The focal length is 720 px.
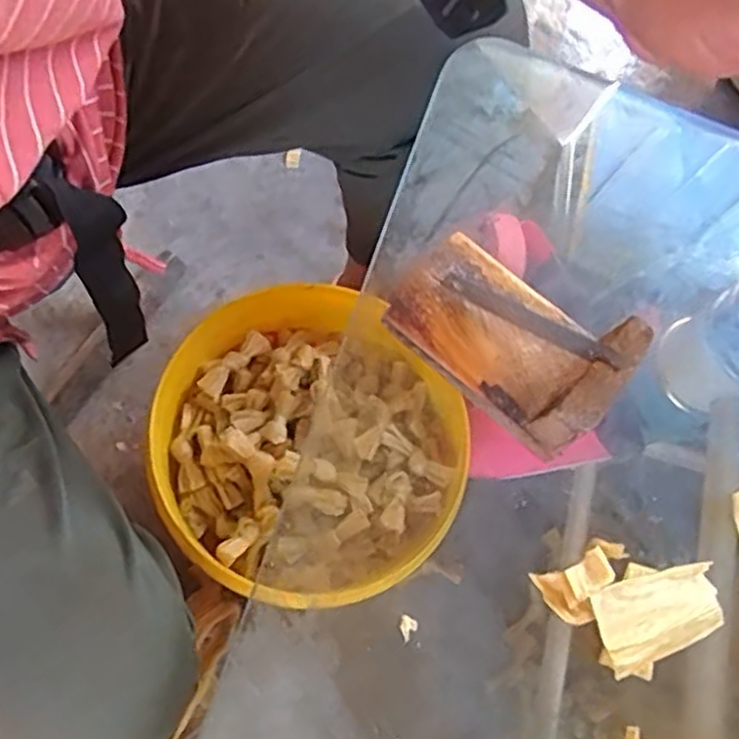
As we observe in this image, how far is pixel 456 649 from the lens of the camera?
2.561 ft

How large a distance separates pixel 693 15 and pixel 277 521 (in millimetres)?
455

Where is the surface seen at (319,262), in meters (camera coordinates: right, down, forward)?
(-0.061, -0.129, 0.868)

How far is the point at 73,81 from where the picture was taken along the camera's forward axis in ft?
0.959

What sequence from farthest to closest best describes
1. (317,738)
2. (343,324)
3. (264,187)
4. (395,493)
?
(264,187), (343,324), (395,493), (317,738)

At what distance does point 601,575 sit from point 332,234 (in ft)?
2.030

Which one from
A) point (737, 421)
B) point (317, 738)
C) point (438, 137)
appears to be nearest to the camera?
point (317, 738)

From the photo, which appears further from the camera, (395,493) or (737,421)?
(395,493)

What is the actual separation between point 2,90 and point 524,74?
290 mm

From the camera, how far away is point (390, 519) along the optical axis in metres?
0.582

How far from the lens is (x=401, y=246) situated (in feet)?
1.236

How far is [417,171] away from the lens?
0.395m

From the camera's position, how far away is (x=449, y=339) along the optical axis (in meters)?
0.348

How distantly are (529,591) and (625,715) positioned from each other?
0.154 m

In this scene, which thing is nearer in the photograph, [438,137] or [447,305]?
[447,305]

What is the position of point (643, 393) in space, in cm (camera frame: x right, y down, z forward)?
(21.7, 1.9, 56.7)

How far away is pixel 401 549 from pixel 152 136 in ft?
1.179

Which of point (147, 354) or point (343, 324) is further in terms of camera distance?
point (147, 354)

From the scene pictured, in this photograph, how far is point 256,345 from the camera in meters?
0.633

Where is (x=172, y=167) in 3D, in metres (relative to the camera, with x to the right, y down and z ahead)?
(-0.128, -0.131, 0.466)

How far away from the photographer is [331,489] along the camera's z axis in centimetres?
57.4

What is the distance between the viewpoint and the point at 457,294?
35.3 cm

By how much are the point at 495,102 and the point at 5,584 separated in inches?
13.85
